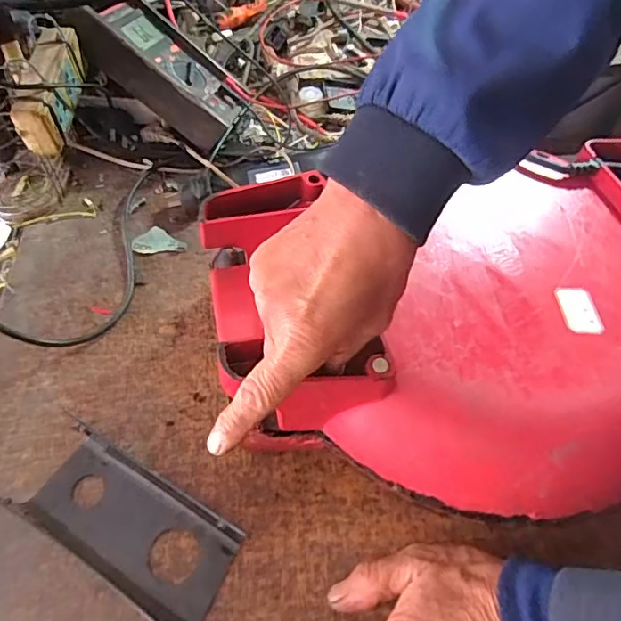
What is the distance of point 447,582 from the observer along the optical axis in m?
0.352

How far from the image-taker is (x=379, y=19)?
752 millimetres

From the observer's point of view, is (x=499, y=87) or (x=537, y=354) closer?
(x=499, y=87)

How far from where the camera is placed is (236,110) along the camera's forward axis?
0.599 meters

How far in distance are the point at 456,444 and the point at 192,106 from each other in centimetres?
42.3

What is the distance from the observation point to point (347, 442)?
14.32 inches

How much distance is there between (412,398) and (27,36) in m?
0.483

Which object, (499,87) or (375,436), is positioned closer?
(499,87)

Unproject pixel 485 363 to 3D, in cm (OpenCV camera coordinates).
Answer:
(11.0, 3.2, 35.7)

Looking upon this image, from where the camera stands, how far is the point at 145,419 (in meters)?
0.426

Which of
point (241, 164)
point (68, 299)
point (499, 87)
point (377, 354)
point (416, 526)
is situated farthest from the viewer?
point (241, 164)

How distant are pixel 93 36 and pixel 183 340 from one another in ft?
1.075

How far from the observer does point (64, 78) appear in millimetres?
470

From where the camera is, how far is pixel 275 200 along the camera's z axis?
1.429ft

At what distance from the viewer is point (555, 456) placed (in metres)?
0.338

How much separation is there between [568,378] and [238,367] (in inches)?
8.24

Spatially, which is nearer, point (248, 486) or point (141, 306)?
point (248, 486)

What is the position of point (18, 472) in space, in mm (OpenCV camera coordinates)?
(-221, 121, 393)

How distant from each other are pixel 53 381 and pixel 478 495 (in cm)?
33.2

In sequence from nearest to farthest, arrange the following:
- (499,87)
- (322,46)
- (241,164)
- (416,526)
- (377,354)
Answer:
(499,87) → (377,354) → (416,526) → (241,164) → (322,46)

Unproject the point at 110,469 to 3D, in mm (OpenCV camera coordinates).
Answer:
(-152, 118, 402)

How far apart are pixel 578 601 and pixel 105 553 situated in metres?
0.286

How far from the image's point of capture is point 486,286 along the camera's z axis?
39.7 cm
